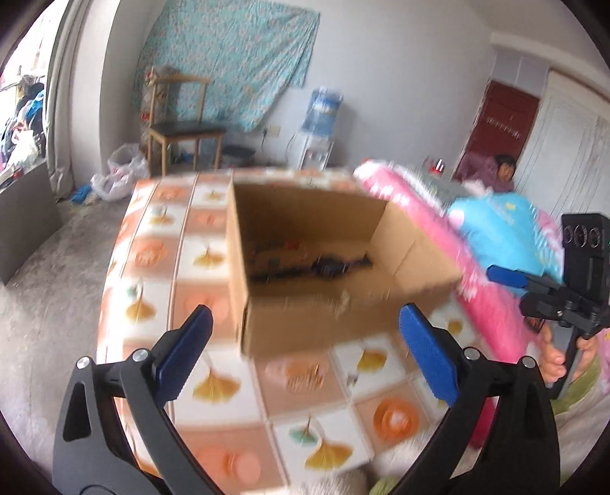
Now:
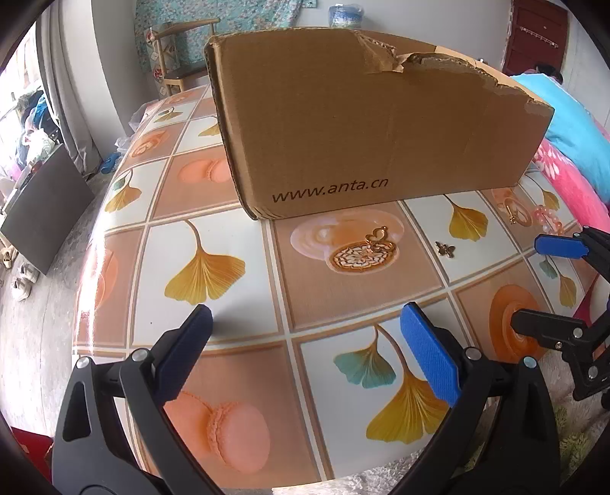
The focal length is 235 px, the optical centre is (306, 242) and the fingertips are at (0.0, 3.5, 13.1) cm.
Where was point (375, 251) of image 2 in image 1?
[310, 380]
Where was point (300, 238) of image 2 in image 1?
[271, 371]
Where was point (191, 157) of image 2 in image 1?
[191, 289]
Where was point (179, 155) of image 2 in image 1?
[181, 285]
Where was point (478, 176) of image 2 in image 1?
[391, 321]
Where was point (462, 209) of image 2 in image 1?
[368, 354]
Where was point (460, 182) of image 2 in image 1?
[376, 327]
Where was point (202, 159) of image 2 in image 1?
[201, 294]
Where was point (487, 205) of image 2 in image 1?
[391, 344]
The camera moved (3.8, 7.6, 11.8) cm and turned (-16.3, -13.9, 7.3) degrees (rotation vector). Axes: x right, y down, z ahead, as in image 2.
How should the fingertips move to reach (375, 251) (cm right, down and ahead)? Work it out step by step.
Match in image 1: (310, 380)
Lens distortion: too large to triangulate
Estimated depth ≈ 13.8 cm
Right of the camera = (x - centre x) × depth / focal length = (375 - 306) × 13.8 / 235 = 4.1 cm
Down from the camera = (y - centre y) × depth / focal length = (251 - 242) × 13.8 / 235 = 0.5 cm
From the fingertips = (right, down, depth) - fingertips = (4.1, 0.5, 13.8) - (0.0, 3.5, 13.1) = (4.1, -3.0, 0.7) cm
Between the fingers? no
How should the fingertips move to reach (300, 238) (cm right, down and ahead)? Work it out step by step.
Match in image 1: (271, 371)
Lens distortion: too large to triangulate
Estimated depth ≈ 14.4 cm
Right of the camera = (x - centre x) × depth / focal length = (300 - 306) × 14.4 / 235 = -0.4 cm
Down from the camera = (y - centre y) × depth / focal length = (238 - 242) × 14.4 / 235 = -0.2 cm
From the fingertips = (right, down, depth) - fingertips = (-0.4, -0.2, 14.4) - (0.0, 3.5, 13.1) = (-0.4, -3.7, 1.3) cm
Between the fingers? no
